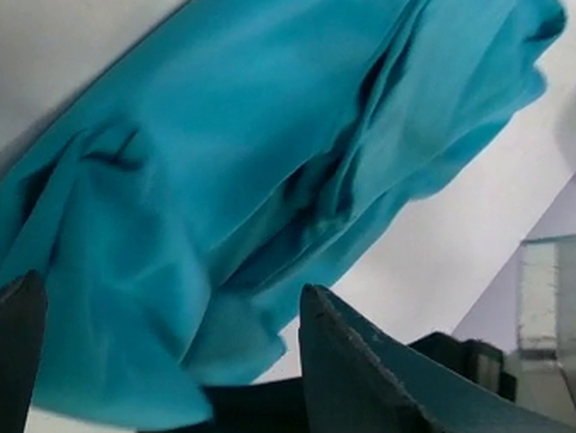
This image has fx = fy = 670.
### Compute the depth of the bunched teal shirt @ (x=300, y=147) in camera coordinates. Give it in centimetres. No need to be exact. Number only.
27

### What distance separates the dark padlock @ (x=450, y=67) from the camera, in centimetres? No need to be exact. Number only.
not visible

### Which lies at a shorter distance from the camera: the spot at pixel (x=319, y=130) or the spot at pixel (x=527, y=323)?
spot at pixel (x=527, y=323)

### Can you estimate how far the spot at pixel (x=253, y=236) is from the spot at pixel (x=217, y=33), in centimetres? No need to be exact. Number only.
12

